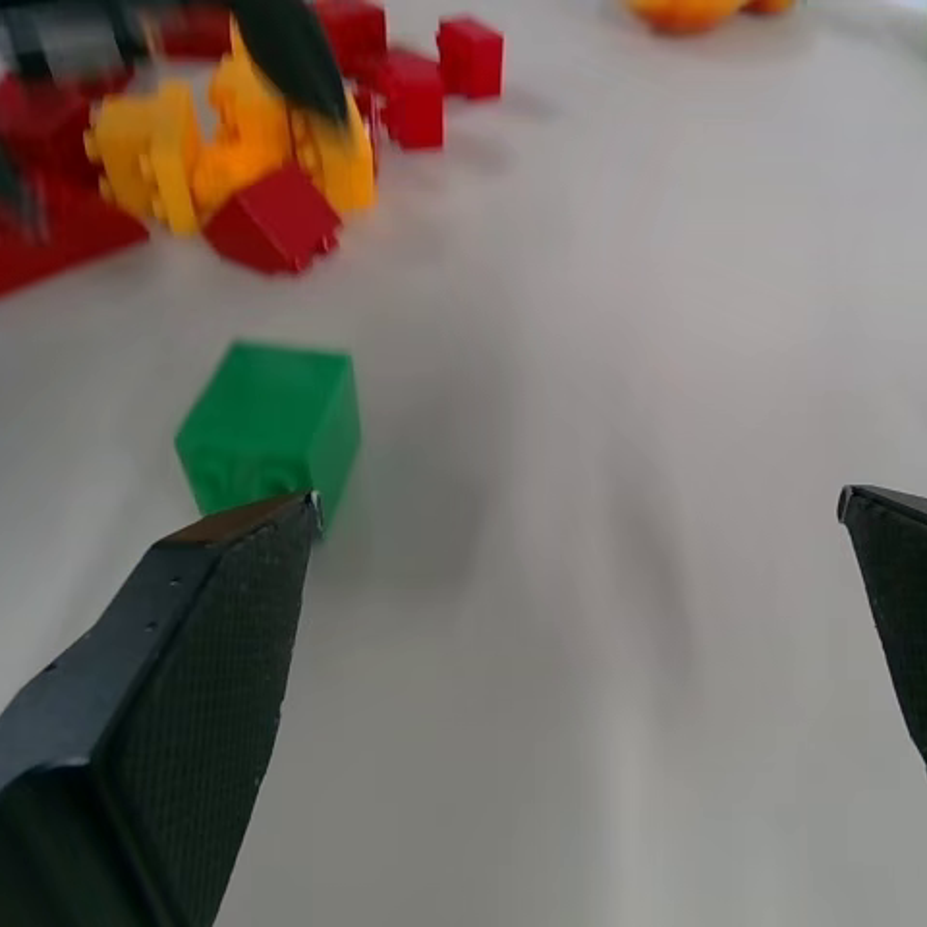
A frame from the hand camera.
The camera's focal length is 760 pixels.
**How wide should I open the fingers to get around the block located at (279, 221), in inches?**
Approximately 1.5 inches

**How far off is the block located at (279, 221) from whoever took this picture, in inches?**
Approximately 9.9 inches

